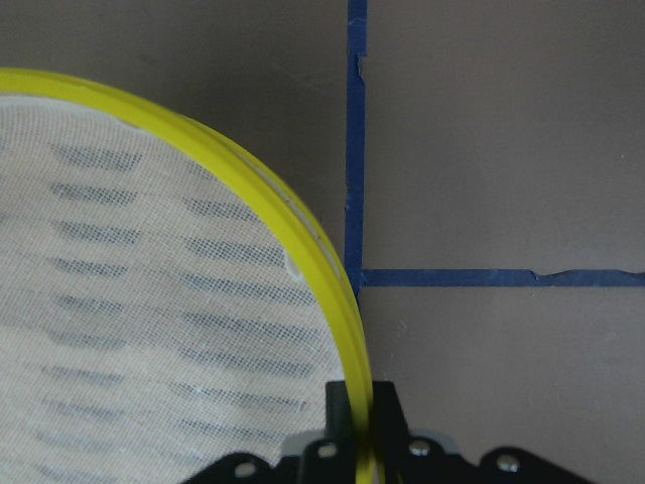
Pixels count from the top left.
please estimate depth for the spot at (x=299, y=145)
Use centimetres.

25.1 centimeters from the camera.

please estimate depth for the spot at (x=443, y=383)
Use centimetres.

27.6 centimeters from the camera.

please estimate depth for the spot at (x=277, y=52)
Use centimetres.

24.3 centimeters from the camera.

please estimate depth for the spot at (x=365, y=89)
Use centimetres.

24.8 centimeters from the camera.

please estimate depth for the spot at (x=266, y=151)
Use centimetres.

25.1 centimeters from the camera.

please estimate depth for the spot at (x=225, y=205)
Use centimetres.

16.4 centimeters from the camera.

